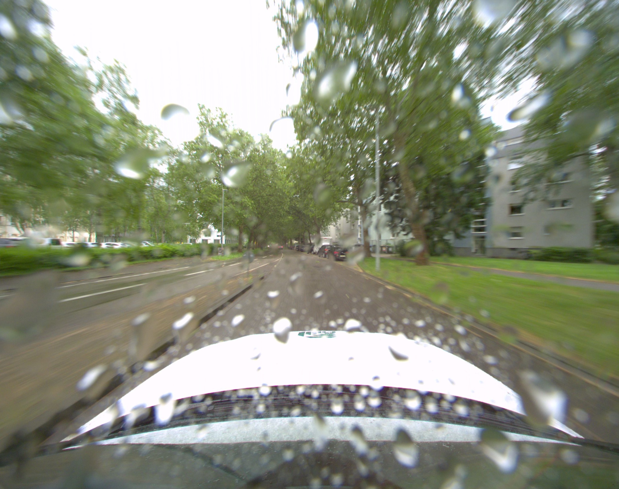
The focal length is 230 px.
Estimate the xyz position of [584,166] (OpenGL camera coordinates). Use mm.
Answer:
(27727, 7746, -23745)

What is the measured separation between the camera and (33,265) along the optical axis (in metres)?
11.9

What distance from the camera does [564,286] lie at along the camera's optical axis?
7179 mm

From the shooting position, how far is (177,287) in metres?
8.30

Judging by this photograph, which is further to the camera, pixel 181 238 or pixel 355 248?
pixel 181 238

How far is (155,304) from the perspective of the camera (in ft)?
17.8

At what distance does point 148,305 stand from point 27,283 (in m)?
9.10

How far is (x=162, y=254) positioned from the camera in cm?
2303

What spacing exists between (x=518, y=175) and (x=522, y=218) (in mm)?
6569

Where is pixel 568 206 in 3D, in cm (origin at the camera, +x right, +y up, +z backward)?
(2711, 387, -2463)

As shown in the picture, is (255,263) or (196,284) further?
(255,263)

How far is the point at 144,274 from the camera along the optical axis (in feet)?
42.0

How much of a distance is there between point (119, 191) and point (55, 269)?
7.01 m

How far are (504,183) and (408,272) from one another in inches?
1054

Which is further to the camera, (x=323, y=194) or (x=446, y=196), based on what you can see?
(x=323, y=194)

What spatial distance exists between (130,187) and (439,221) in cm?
2693

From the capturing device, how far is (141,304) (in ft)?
17.9

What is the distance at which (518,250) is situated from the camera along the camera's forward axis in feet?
89.3

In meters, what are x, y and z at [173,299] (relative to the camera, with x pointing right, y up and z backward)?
(-3.60, -1.42, -5.93)

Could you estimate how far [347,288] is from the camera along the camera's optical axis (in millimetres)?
7829

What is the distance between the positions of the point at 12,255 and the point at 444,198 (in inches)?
1097

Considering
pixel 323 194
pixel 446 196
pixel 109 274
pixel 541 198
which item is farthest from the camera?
pixel 541 198

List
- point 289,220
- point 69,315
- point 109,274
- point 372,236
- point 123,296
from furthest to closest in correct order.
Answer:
point 289,220 → point 372,236 → point 109,274 → point 123,296 → point 69,315
